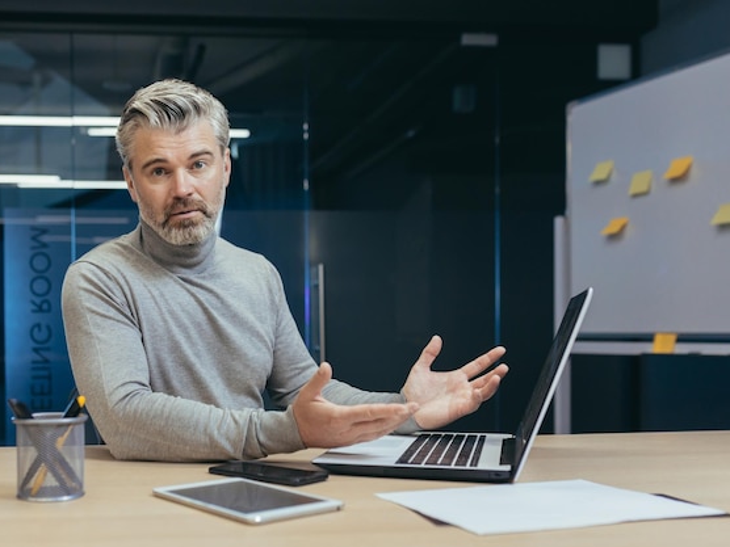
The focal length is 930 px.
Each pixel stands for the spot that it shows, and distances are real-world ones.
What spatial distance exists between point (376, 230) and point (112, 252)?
2746mm

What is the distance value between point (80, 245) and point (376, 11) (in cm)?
170

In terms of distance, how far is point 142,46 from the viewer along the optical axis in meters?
4.22

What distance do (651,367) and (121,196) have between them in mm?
2568

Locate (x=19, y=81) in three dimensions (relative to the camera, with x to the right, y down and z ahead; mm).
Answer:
(-1543, -855, 4141)

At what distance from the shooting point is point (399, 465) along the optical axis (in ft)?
4.11

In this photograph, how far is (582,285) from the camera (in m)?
3.76

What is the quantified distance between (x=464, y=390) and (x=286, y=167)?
291 cm

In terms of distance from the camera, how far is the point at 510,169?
4.48m

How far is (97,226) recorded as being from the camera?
4.18 m

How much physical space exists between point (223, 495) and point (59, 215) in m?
3.35

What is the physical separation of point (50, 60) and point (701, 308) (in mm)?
2946

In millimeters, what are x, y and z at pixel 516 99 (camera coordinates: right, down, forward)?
(730, -841, 4502)

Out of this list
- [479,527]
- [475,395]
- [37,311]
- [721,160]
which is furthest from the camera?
[37,311]

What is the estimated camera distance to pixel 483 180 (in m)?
4.46

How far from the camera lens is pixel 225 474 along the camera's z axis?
4.13ft

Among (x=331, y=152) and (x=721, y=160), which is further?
(x=331, y=152)

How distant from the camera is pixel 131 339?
60.3 inches

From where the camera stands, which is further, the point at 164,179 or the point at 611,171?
the point at 611,171

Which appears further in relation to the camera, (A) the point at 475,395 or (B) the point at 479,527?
(A) the point at 475,395

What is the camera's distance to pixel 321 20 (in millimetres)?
4224

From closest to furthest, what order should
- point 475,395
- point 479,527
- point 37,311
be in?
point 479,527 → point 475,395 → point 37,311

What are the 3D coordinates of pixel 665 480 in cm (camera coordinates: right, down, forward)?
(40, 28, 125)
